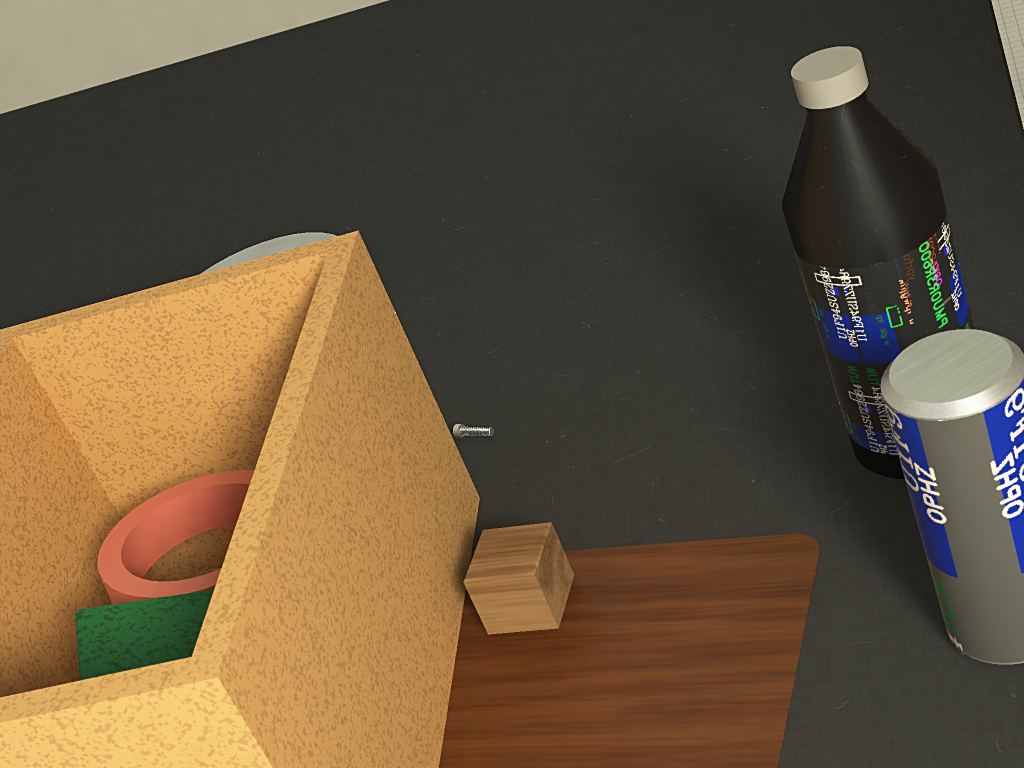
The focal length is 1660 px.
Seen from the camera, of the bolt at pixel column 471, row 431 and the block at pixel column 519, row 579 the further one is the bolt.
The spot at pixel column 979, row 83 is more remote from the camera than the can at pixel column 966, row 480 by 45.8 cm.
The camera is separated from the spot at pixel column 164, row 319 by 81.8 cm.
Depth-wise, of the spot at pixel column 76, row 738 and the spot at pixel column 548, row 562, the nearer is the spot at pixel column 76, row 738.
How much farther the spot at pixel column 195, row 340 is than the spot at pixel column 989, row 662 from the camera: 15.9 cm.
